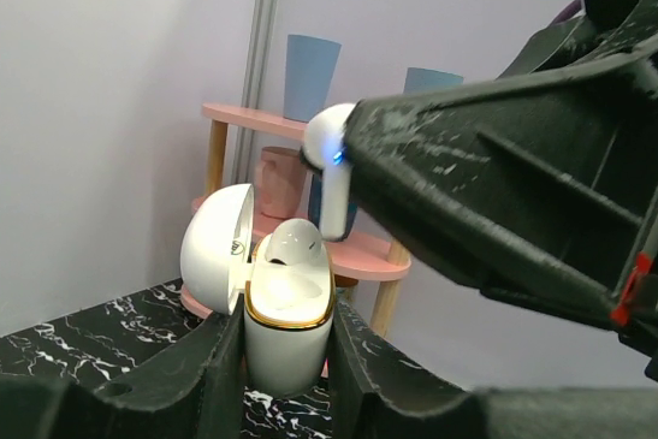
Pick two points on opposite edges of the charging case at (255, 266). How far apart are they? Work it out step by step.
True span ≈ 5.3 cm
Endpoints: (208, 197), (323, 364)
Span in pixels = sqrt((323 - 208)^2 + (364 - 197)^2) = 203 px
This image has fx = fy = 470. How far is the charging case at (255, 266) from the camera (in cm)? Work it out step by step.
Depth = focal length * true span / span in pixels = 470 * 5.3 / 203 = 12.3 cm
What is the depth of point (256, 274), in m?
0.121
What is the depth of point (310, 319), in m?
0.110
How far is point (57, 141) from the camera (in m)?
0.657
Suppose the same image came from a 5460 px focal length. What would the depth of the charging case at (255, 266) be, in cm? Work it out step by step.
Depth = focal length * true span / span in pixels = 5460 * 5.3 / 203 = 142.6 cm
